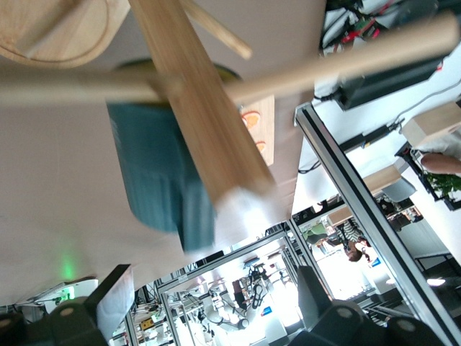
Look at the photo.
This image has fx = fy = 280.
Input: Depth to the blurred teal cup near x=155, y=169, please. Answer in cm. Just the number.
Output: 13.7
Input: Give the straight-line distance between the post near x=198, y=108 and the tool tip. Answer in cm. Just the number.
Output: 10.6
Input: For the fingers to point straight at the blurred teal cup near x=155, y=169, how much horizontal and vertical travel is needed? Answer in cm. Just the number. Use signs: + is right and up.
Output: (-2.8, +6.7)
